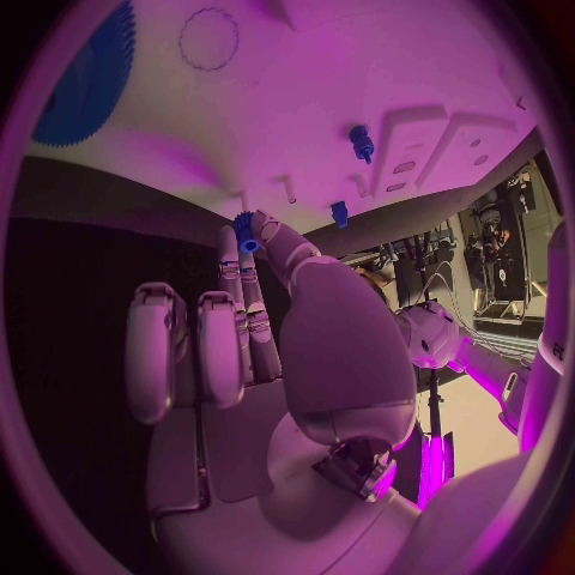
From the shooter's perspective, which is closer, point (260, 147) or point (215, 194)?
point (260, 147)

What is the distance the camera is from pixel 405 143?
0.084 m

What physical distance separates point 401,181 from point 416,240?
76.0 centimetres

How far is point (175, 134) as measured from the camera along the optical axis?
0.062 metres

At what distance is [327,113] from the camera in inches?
2.89

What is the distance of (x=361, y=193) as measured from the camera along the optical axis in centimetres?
14.2

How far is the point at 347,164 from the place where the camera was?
0.400 feet

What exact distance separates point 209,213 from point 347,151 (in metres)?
0.141

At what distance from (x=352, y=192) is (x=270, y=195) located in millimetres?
100

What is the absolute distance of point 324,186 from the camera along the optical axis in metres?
0.151

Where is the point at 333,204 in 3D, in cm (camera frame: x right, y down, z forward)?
(6.6, -8.6, 19.2)

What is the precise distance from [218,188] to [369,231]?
13.79 inches

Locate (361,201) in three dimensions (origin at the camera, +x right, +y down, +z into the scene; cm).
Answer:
(10.8, -9.5, 19.6)

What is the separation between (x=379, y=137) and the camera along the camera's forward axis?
0.090 meters

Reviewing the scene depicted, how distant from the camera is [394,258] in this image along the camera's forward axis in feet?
3.741

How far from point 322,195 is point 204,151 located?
0.130m

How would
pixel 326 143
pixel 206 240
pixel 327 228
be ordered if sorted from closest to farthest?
1. pixel 326 143
2. pixel 206 240
3. pixel 327 228

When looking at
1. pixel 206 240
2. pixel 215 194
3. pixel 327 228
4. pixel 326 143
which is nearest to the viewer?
pixel 326 143

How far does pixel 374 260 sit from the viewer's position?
1.489 m

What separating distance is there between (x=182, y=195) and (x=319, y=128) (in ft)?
0.370

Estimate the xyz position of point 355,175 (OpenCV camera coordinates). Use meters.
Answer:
(0.073, -0.091, 0.139)

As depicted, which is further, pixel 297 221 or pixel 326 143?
pixel 297 221
